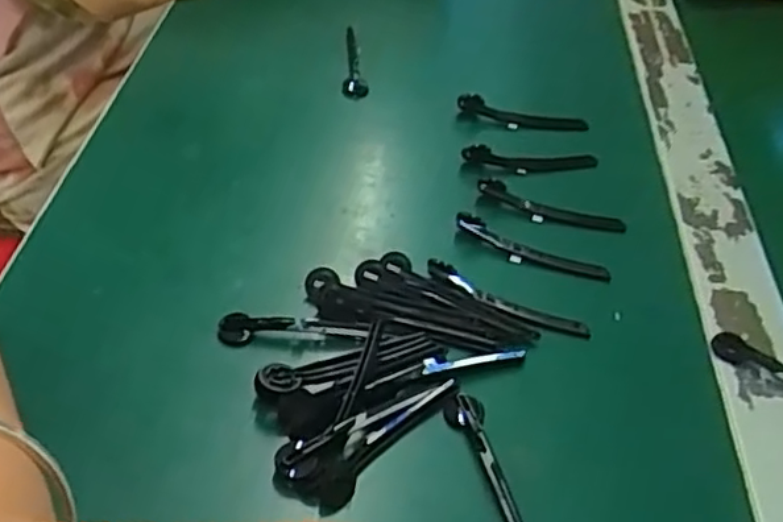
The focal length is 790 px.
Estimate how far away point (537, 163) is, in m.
0.41
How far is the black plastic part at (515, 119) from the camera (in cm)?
43.9
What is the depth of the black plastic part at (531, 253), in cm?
35.9
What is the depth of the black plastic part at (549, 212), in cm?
38.2
